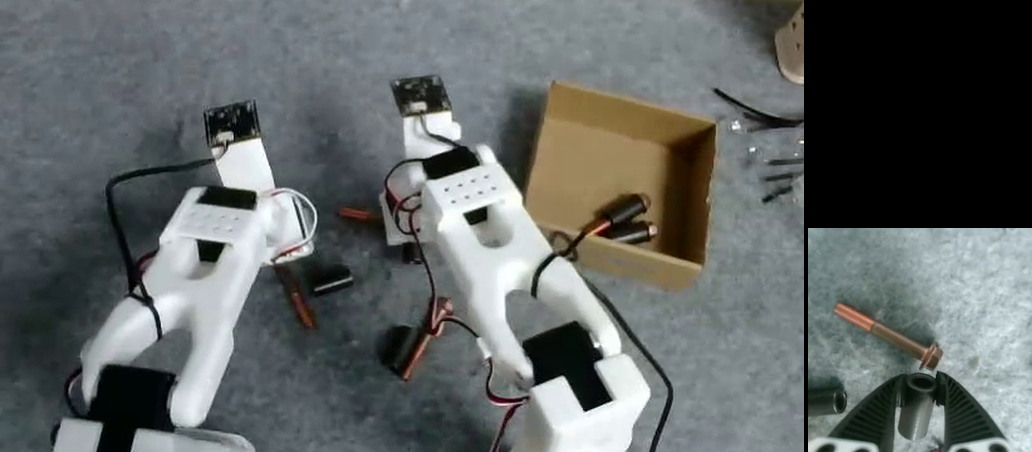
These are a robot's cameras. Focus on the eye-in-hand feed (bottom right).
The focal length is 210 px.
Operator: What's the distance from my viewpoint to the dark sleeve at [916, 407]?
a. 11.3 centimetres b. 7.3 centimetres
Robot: a. 11.3 centimetres
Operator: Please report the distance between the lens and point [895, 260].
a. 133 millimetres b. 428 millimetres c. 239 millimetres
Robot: a. 133 millimetres
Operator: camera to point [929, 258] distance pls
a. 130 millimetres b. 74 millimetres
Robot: a. 130 millimetres
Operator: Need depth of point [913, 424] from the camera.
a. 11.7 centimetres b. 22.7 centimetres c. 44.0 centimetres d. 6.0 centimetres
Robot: a. 11.7 centimetres
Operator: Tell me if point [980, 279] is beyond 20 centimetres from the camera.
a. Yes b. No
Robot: b. No
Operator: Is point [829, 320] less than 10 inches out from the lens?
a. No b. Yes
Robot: b. Yes
